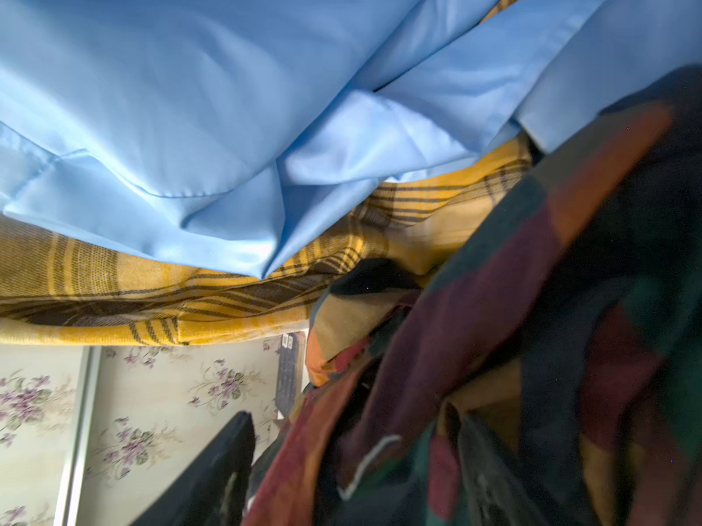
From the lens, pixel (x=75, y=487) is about 56.6 cm away.
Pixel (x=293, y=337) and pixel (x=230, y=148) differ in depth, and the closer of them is pixel (x=230, y=148).
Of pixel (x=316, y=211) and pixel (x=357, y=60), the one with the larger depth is pixel (x=316, y=211).
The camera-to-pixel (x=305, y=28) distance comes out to 13.5 cm.
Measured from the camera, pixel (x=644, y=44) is 15.1 cm away.
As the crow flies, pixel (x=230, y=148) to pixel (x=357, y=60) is 7.6 cm.
